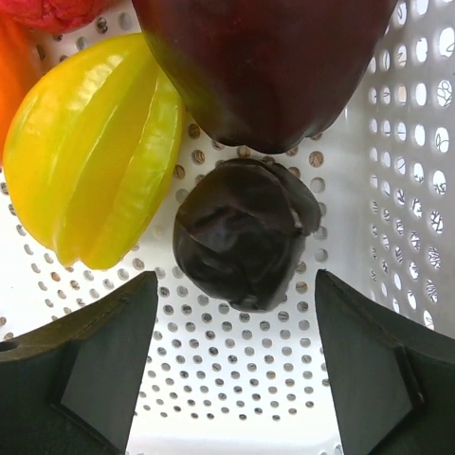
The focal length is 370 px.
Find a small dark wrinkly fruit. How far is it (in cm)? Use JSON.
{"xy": [244, 225], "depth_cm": 12.4}
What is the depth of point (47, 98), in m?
0.128
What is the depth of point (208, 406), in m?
0.238
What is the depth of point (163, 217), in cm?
18.7
